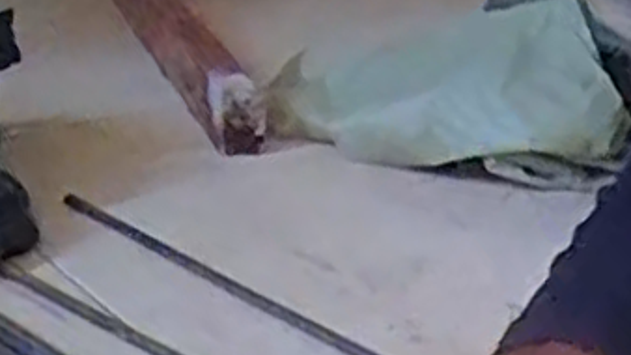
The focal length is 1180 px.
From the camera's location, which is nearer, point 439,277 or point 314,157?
point 439,277

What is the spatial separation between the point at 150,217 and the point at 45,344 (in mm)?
187

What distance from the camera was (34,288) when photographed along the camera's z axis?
70.9 cm

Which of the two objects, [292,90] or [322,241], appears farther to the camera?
[292,90]

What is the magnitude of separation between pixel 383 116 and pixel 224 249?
17.4 cm

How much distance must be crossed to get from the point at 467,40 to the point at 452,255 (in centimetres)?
22.9

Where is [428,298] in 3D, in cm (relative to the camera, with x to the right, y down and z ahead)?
(7.3, 7.8, 76.4)

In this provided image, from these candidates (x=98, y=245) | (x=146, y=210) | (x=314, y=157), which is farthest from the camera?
(x=314, y=157)

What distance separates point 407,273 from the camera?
31.04 inches

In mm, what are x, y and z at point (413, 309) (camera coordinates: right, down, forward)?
(62, 84, 753)

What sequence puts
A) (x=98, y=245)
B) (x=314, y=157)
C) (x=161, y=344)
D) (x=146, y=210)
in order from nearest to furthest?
(x=161, y=344) < (x=98, y=245) < (x=146, y=210) < (x=314, y=157)

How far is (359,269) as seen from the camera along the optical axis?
78.8 cm

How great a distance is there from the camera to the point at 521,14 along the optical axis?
0.952 m

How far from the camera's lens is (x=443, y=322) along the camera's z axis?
738 millimetres

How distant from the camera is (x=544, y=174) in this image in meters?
0.876

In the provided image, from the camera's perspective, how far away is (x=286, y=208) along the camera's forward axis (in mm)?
851

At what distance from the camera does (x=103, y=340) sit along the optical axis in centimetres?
66.5

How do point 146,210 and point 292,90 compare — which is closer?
point 146,210

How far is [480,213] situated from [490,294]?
3.91 inches

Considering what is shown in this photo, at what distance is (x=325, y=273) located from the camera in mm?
781

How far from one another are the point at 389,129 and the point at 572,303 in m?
0.529

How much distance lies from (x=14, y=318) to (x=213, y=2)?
617 mm

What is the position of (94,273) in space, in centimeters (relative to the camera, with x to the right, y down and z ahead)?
(-13.7, 6.0, 72.2)
